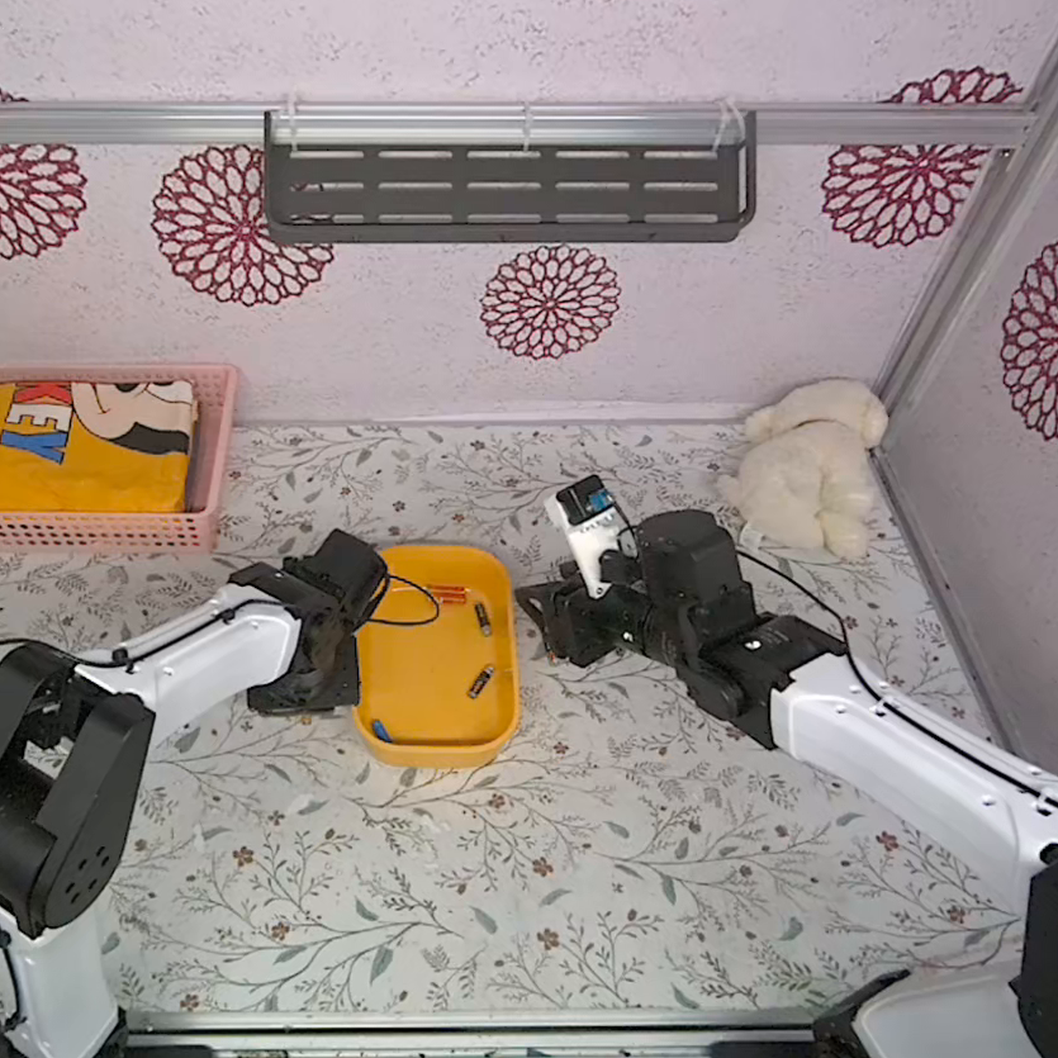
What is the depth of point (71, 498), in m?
1.06
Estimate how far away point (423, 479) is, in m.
1.19
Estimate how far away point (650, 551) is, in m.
0.67
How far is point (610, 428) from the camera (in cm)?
125.2
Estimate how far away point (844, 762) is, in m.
0.57
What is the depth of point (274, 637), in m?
0.65
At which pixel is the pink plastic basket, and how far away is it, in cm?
(27, 456), 109.2 cm
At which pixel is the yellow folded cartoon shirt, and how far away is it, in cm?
(126, 445), 112.1 cm
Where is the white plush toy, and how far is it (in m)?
(805, 474), 1.053 m
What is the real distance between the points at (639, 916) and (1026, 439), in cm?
65.6
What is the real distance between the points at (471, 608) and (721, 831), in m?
0.34
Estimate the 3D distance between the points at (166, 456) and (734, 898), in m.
0.76
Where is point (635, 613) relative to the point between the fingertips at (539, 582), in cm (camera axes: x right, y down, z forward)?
5.3, 1.5, -13.5
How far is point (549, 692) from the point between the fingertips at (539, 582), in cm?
18.7
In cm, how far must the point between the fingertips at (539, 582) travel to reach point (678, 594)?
20.3
